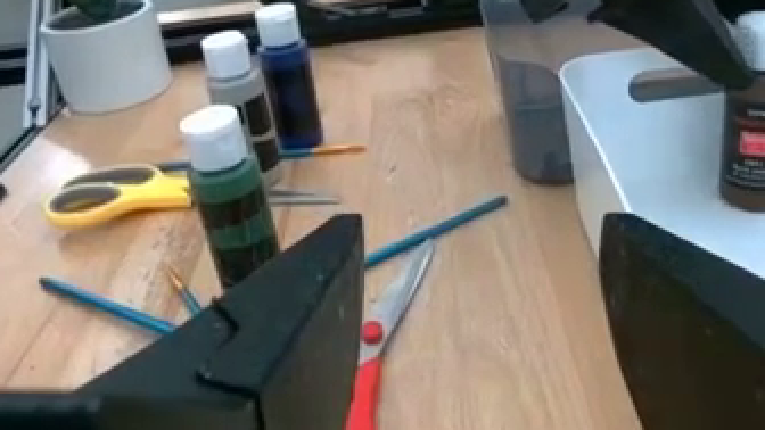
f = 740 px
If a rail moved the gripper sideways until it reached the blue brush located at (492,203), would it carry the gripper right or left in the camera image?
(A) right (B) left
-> (A) right
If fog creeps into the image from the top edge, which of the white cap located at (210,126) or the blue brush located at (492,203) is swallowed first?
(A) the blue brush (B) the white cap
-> (B) the white cap
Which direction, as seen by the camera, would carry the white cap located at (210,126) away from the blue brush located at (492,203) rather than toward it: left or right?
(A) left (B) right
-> (A) left
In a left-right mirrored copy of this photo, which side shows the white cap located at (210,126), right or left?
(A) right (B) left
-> (A) right
